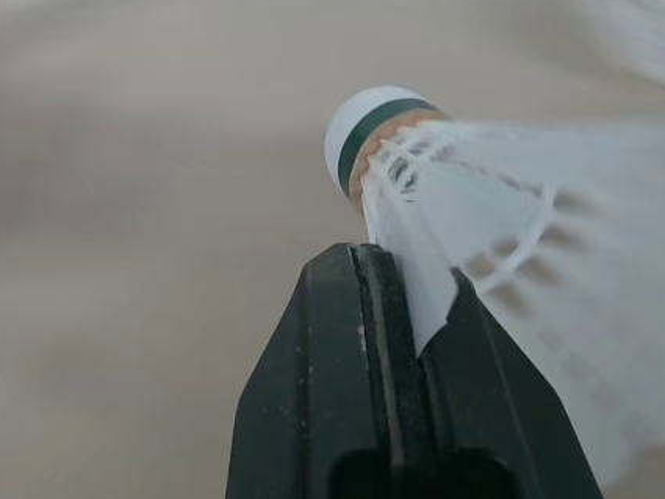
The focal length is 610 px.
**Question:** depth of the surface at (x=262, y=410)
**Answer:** 63 millimeters

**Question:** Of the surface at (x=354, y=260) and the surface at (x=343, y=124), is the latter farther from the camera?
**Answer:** yes

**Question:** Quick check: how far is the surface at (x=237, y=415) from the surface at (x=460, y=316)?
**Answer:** 27 millimeters

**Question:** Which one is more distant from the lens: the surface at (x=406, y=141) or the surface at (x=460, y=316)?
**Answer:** the surface at (x=406, y=141)

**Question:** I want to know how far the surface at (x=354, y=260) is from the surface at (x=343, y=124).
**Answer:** 49 millimeters

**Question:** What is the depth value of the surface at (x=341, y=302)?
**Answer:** 71 millimeters

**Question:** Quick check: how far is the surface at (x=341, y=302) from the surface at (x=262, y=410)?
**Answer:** 15 millimeters

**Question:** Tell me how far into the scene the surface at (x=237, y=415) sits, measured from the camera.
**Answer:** 63 millimeters

